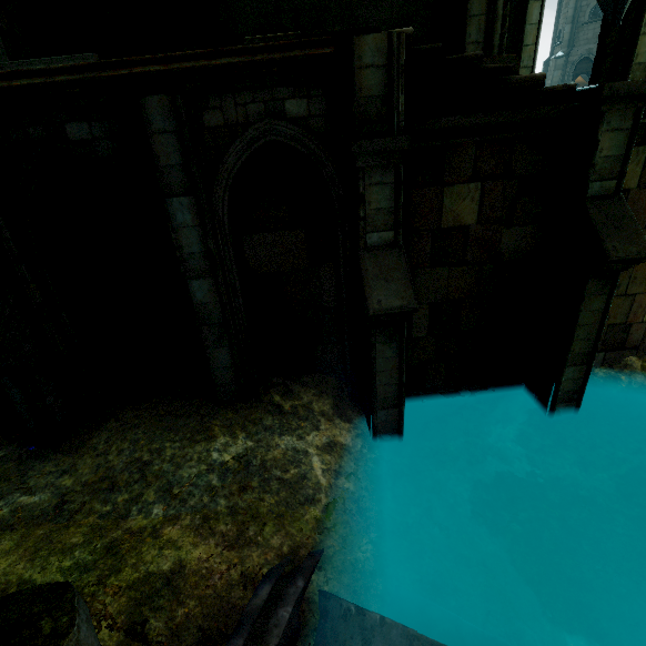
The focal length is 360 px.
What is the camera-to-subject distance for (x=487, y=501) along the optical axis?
19.5ft

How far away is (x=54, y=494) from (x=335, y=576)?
412cm

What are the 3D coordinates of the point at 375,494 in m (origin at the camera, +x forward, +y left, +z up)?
(5.77, -0.82, -2.71)

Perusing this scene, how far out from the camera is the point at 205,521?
4829mm

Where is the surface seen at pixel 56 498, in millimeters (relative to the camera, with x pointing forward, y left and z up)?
(5009, 3804, -2496)

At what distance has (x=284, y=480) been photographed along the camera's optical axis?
5599 mm

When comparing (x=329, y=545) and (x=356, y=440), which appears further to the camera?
(x=356, y=440)

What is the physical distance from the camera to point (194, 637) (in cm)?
375

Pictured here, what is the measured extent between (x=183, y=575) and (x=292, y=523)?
1.49 m

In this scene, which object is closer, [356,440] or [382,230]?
[382,230]

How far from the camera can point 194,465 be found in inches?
217

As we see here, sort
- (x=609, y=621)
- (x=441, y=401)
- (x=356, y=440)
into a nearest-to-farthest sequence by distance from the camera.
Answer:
(x=609, y=621), (x=356, y=440), (x=441, y=401)

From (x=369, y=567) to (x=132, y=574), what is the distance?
2.92m

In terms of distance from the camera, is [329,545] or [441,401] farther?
[441,401]

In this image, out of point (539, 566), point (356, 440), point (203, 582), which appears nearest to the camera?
point (203, 582)

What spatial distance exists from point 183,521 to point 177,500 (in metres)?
0.36

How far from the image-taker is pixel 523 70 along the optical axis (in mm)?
10360

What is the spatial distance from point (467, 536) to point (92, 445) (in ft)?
20.1

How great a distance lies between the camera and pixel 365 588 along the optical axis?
183 inches

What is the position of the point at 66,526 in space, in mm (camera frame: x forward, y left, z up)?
(4635, 3376, -2665)

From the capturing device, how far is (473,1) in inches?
251

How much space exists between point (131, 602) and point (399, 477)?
13.3 ft

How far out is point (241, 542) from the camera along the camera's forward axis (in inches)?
185
